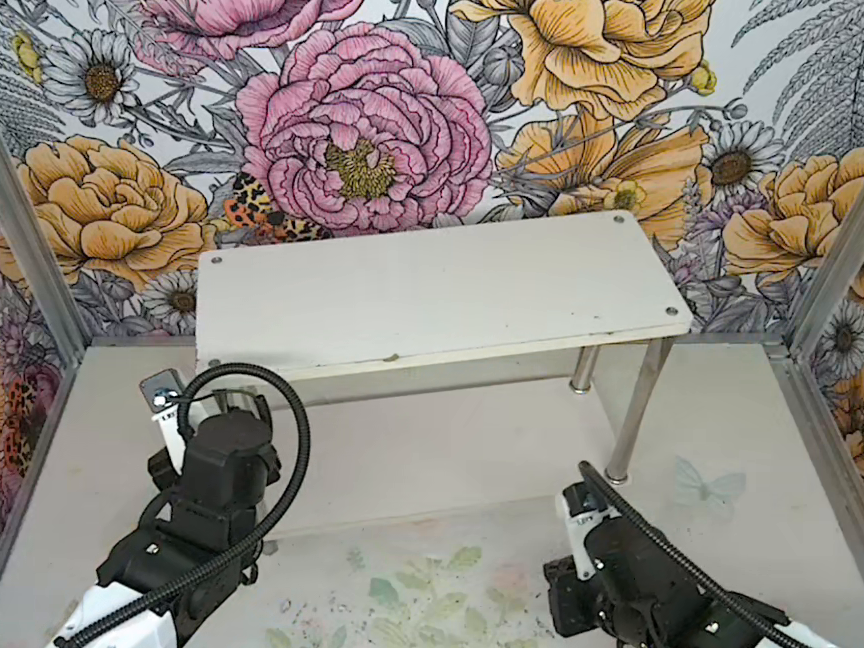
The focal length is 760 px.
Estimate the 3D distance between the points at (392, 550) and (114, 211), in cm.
61.7
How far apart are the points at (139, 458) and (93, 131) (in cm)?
44.1
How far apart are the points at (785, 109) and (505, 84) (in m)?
0.37
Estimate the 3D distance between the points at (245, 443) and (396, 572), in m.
0.45
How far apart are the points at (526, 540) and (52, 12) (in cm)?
85.6
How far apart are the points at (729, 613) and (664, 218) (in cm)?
66.7
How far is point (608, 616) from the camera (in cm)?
70.1
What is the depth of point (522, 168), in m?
1.04
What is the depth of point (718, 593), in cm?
55.0
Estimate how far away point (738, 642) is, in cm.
58.3
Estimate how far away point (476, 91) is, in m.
0.96
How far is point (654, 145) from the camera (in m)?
1.02
